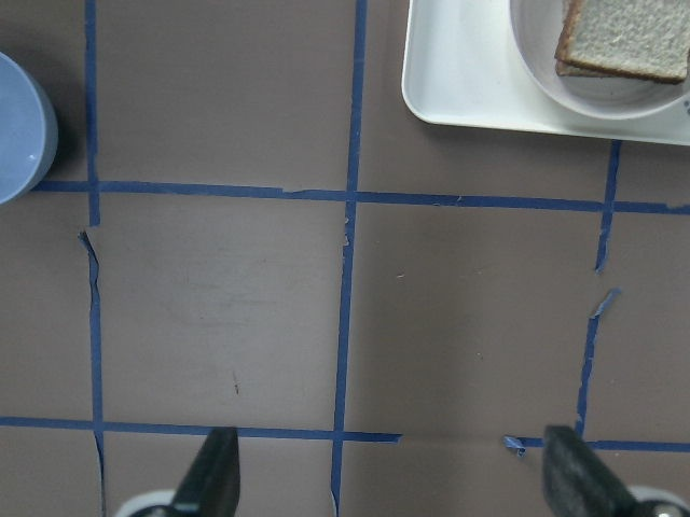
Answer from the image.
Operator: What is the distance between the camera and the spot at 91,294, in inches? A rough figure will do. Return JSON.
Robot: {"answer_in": 19}
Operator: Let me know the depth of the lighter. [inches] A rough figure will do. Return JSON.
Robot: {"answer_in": null}
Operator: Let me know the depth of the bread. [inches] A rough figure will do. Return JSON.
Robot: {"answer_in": 16}
